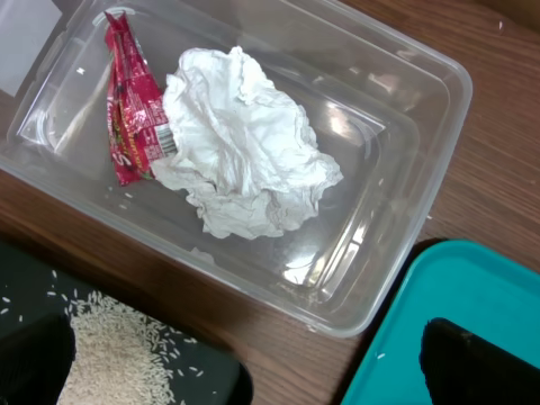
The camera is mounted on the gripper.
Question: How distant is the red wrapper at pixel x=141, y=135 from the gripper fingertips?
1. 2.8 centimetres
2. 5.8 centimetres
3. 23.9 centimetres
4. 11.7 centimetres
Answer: 3. 23.9 centimetres

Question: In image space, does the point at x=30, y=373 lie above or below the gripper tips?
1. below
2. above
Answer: 1. below

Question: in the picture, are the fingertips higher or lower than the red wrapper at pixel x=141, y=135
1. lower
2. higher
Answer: 1. lower

